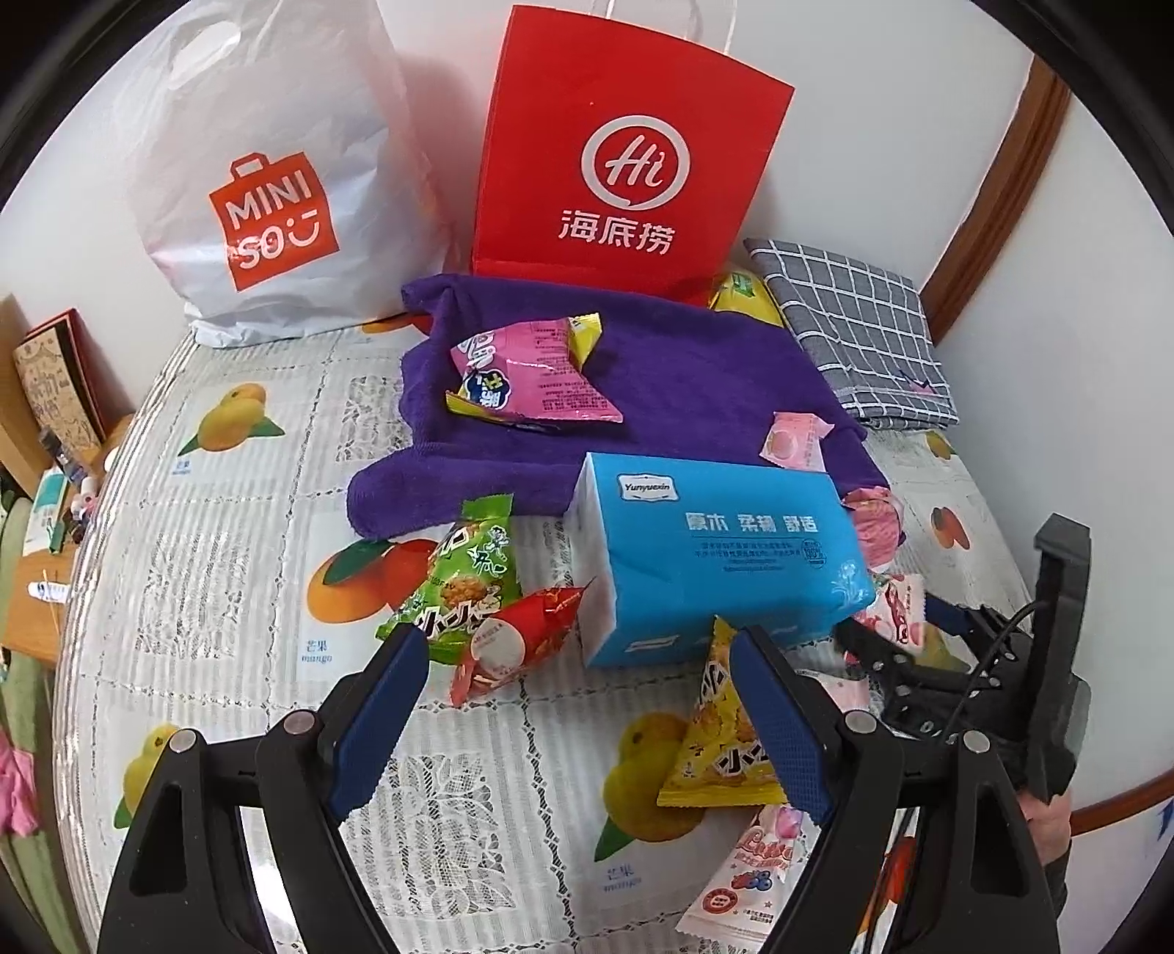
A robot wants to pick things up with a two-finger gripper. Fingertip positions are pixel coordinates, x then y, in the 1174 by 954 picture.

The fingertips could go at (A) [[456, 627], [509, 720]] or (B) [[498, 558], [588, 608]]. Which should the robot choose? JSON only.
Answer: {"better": "A", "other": "slips"}

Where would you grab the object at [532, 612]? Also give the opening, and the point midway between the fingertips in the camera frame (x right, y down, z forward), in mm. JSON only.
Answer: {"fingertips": [[462, 632], [566, 674]], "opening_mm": 47, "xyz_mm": [-27, 60, 180]}

